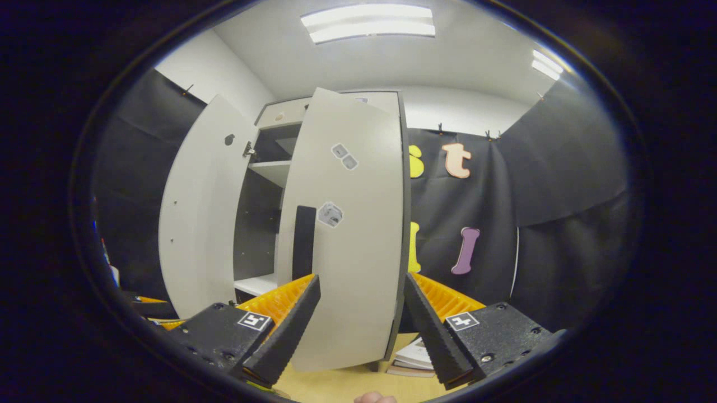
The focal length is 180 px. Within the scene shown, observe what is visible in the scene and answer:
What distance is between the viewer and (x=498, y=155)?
893 millimetres

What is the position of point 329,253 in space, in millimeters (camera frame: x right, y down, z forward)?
(-58, 104, 334)

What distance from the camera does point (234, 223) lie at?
1.505 feet

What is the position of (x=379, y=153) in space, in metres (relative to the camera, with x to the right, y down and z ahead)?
(0.047, -0.139, 0.396)

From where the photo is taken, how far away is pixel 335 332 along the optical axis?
302 mm

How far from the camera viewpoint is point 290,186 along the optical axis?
0.33 meters

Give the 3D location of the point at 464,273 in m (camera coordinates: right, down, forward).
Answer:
(0.542, 0.399, 0.752)

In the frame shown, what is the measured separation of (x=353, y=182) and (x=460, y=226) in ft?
2.32

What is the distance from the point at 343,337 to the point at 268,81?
8.378 feet

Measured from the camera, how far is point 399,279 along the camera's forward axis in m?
0.34

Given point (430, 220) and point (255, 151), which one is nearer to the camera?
point (255, 151)

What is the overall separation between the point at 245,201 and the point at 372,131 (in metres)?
0.46

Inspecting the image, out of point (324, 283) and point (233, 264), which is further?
point (233, 264)

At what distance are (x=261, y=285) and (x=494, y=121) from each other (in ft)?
6.44

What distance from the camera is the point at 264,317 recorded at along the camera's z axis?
0.218 feet

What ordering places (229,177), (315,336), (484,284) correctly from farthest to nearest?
1. (484,284)
2. (229,177)
3. (315,336)

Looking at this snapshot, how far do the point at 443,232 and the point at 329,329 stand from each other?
720mm

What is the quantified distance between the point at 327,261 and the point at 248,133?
0.50 metres

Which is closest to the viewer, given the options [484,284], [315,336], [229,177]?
[315,336]

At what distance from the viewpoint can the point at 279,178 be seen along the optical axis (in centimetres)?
61.2

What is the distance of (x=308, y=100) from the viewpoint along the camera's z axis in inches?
20.12

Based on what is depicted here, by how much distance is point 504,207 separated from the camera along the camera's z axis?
78.2 centimetres

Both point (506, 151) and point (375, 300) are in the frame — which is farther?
point (506, 151)
